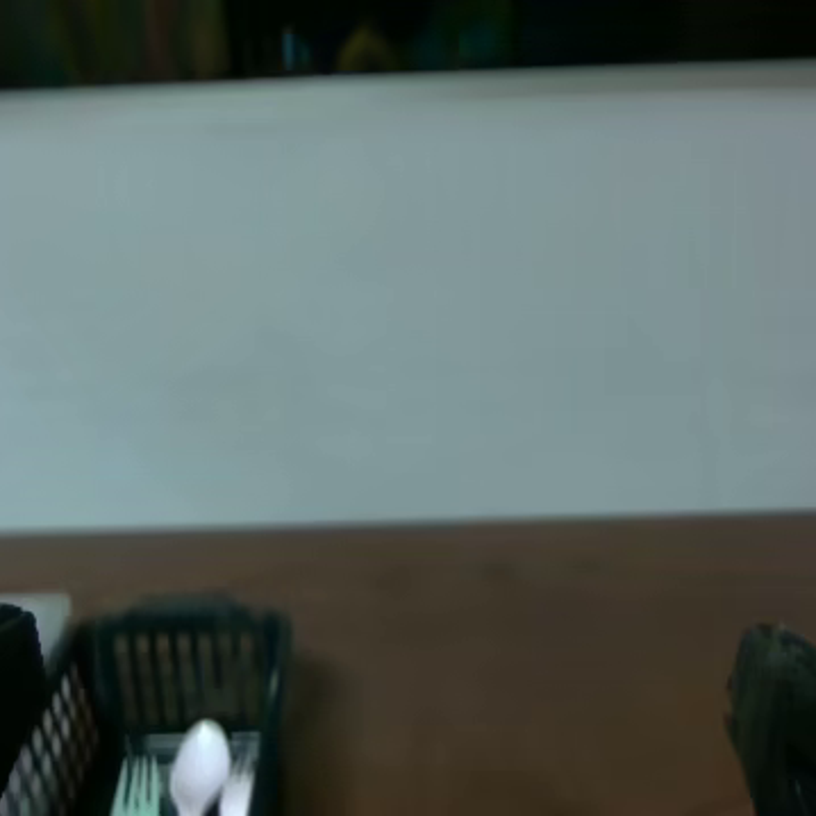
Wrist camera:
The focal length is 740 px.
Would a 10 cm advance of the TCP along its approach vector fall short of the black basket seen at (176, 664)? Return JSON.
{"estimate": true}
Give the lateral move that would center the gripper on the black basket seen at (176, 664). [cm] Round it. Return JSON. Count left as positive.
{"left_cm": 12}
